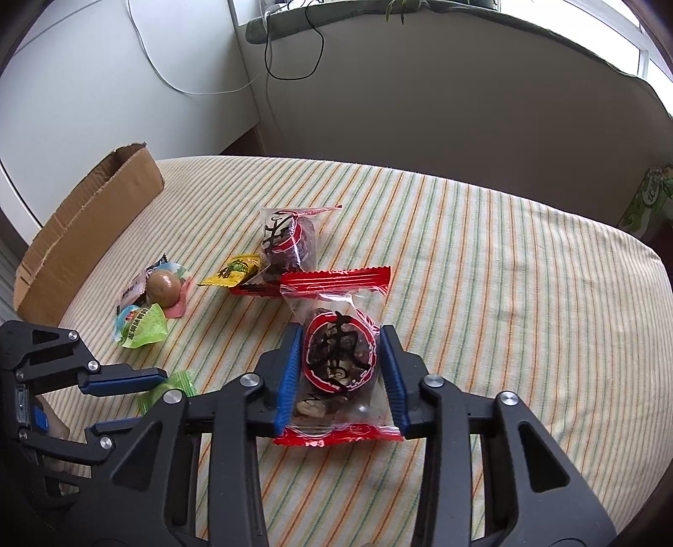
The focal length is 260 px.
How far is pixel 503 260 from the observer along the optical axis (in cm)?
14.4

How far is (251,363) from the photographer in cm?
12.7

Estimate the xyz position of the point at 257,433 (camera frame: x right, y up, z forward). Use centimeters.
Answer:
(-2.5, -5.1, 6.4)

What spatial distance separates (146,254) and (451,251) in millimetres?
251

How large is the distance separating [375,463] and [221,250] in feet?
0.558

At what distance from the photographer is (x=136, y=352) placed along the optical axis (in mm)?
135

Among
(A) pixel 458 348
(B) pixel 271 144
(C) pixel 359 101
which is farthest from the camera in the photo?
(B) pixel 271 144

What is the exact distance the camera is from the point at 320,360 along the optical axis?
0.334 feet

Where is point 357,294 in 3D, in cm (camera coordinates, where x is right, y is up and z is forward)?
(0.9, -1.3, 11.9)

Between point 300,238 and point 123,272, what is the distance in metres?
0.191

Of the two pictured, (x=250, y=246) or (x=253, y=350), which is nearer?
(x=253, y=350)

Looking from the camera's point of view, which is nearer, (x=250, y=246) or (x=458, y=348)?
(x=458, y=348)

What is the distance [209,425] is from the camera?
63 mm

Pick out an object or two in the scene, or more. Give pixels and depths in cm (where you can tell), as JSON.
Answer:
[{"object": "dark date snack", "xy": [338, 362], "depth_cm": 10.1}, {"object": "yellow candy", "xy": [231, 269], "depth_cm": 14.6}, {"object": "cardboard box", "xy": [84, 227]}, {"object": "padded headboard", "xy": [420, 96], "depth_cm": 44.5}, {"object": "brown jelly cup", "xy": [164, 288], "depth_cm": 14.8}, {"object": "green jelly cup", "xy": [143, 328], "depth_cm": 12.6}]

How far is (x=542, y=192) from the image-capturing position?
0.469 m

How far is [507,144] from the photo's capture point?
43.4 centimetres

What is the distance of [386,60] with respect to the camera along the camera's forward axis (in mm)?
406

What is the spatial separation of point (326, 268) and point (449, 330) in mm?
81
